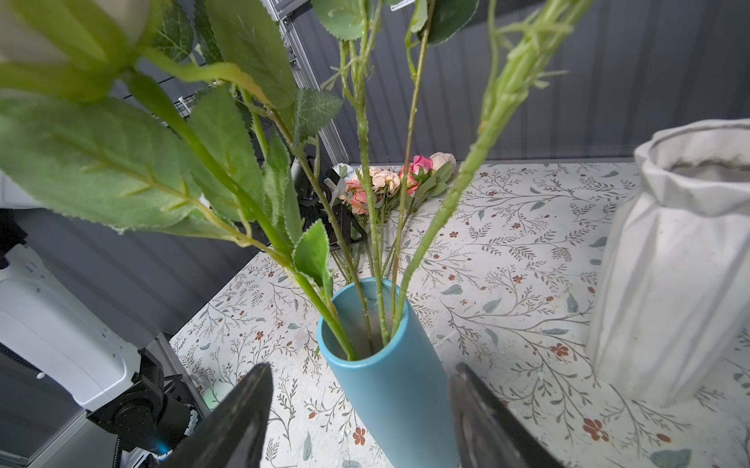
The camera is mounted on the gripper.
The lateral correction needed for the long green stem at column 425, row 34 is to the right.
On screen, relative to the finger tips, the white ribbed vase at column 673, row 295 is higher.
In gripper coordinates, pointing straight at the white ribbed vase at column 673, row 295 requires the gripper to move down.
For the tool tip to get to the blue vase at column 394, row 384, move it 0.9in right, 3.1in down and 2.0in forward.
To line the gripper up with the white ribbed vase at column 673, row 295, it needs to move 8.3in right.
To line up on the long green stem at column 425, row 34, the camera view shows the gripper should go up.
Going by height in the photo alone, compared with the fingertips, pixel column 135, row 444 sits lower.
